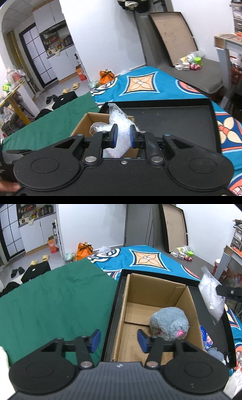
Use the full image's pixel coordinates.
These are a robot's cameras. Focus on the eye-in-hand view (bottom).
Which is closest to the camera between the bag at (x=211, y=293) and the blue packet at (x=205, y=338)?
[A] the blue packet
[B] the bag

B

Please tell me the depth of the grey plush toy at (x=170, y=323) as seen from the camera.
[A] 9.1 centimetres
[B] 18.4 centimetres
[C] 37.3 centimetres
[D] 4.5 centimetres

B

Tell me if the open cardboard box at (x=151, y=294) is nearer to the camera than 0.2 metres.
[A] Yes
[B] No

B

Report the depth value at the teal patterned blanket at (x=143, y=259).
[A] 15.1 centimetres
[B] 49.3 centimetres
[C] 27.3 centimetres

B

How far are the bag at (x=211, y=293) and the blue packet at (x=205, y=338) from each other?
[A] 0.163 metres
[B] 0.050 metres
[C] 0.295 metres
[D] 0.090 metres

A

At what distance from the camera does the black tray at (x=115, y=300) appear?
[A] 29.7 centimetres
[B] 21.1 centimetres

A

